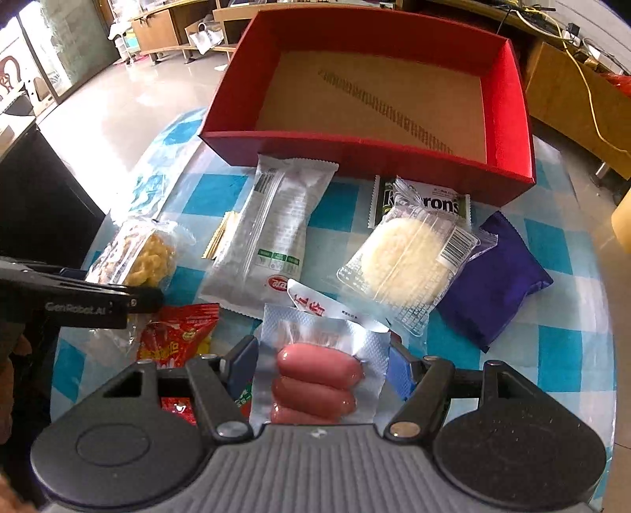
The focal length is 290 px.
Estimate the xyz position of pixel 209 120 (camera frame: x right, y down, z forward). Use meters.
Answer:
(-0.096, -0.136, 0.223)

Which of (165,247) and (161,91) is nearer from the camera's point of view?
(165,247)

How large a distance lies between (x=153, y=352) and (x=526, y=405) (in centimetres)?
22.5

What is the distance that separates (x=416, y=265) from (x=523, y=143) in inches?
6.13

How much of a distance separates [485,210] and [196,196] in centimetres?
28.4

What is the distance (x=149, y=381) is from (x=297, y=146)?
0.198 meters

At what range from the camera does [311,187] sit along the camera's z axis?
22.3 cm

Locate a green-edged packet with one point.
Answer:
[434,203]

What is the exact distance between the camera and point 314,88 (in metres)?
0.277

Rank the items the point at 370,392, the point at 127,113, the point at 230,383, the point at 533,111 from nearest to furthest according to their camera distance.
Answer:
the point at 230,383 → the point at 370,392 → the point at 533,111 → the point at 127,113

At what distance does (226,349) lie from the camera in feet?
0.664

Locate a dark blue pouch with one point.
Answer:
(497, 276)

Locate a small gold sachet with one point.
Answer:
(221,236)

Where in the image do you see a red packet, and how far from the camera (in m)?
[177,335], 0.195 m

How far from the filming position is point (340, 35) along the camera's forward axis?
0.252 m

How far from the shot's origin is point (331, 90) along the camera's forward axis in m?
0.275

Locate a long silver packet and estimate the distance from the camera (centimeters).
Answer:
[272, 236], 21.4 centimeters

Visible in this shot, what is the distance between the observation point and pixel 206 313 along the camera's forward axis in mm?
203

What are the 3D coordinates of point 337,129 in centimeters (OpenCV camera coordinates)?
(1.9, -14.4, 26.8)

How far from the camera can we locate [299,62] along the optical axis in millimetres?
284

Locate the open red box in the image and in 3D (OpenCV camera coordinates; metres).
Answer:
(355, 152), at (0.028, -0.093, 0.210)

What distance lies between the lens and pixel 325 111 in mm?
272

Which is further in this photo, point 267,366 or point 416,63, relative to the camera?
point 416,63
